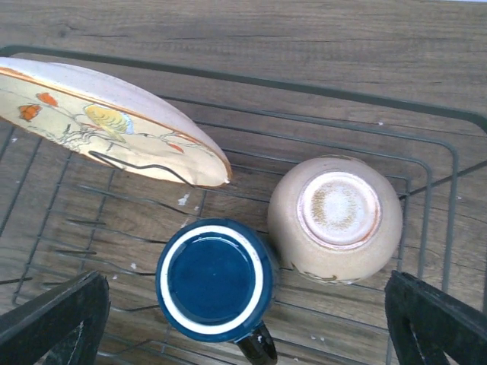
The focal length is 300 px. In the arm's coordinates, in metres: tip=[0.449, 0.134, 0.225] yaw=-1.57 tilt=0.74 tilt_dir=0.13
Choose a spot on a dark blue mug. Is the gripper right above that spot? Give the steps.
Dark blue mug: at (217, 275)
Where the gripper would land: (265, 281)
Offset right in the picture ≈ -0.032 m
Offset up in the picture ≈ 0.003 m
Picture right, in the arm's axes = (cos(yaw), sin(yaw)) = (cos(-1.57), sin(-1.57)) = (0.001, -1.000)
Picture up, in the arm's axes = (-sin(yaw), cos(yaw)) = (1.000, 0.001)
Move = offset right × picture right + offset up × picture up = -0.032 × (0.001, -1.000) + 0.003 × (1.000, 0.001) = (0.003, 0.032) m
Target = tip + move = (0.449, 0.134) + (0.003, 0.032) = (0.452, 0.166) m
Distance to move = √(0.003² + 0.032²) = 0.032 m
Lined up (within 0.02 m)? 0.032 ≥ 0.02, so no
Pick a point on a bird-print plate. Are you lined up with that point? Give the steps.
Bird-print plate: at (85, 122)
Where the gripper would land: (265, 281)
Offset right in the picture ≈ -0.154 m
Offset up in the picture ≈ 0.129 m
Picture right, in the arm's axes = (cos(yaw), sin(yaw)) = (cos(-1.57), sin(-1.57)) = (0.001, -1.000)
Picture up, in the arm's axes = (-sin(yaw), cos(yaw)) = (1.000, 0.001)
Move = offset right × picture right + offset up × picture up = -0.154 × (0.001, -1.000) + 0.129 × (1.000, 0.001) = (0.129, 0.154) m
Target = tip + move = (0.449, 0.134) + (0.129, 0.154) = (0.578, 0.288) m
Distance to move = √(0.129² + 0.154²) = 0.201 m
Lined up (within 0.02 m)? 0.201 ≥ 0.02, so no
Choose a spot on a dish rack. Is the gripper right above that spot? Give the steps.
Dish rack: at (74, 242)
Where the gripper would land: (265, 281)
Offset right in the picture ≈ -0.216 m
Offset up in the picture ≈ 0.035 m
Picture right, in the arm's axes = (cos(yaw), sin(yaw)) = (cos(-1.57), sin(-1.57)) = (0.001, -1.000)
Picture up, in the arm's axes = (-sin(yaw), cos(yaw)) = (1.000, 0.001)
Move = offset right × picture right + offset up × picture up = -0.216 × (0.001, -1.000) + 0.035 × (1.000, 0.001) = (0.035, 0.216) m
Target = tip + move = (0.449, 0.134) + (0.035, 0.216) = (0.484, 0.350) m
Distance to move = √(0.035² + 0.216²) = 0.219 m
Lined up (within 0.02 m)? 0.219 ≥ 0.02, so no
